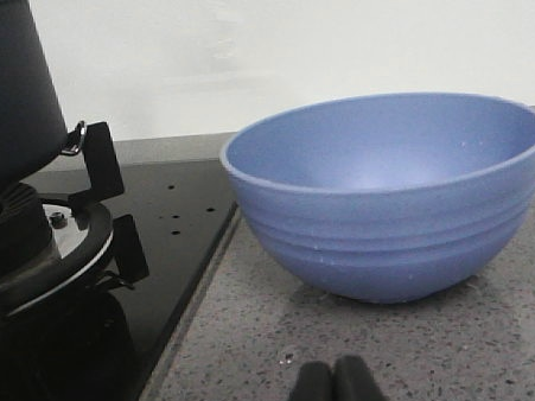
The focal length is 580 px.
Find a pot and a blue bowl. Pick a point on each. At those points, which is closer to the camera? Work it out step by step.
Pot: pixel (8, 126), depth ≈ 27.8 cm
Blue bowl: pixel (383, 197), depth ≈ 20.3 cm
Compare the depths: 20.3 < 27.8
Answer: blue bowl
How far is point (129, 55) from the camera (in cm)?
55.4
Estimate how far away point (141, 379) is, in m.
0.237
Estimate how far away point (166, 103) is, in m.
0.574
